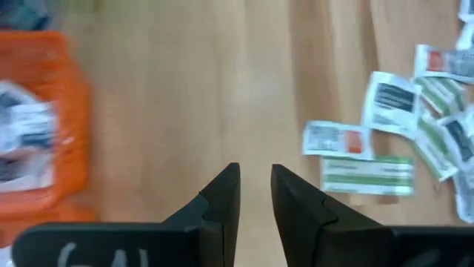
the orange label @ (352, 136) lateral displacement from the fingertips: 9.3 centimetres to the right
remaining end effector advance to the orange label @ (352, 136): 10.7 centimetres
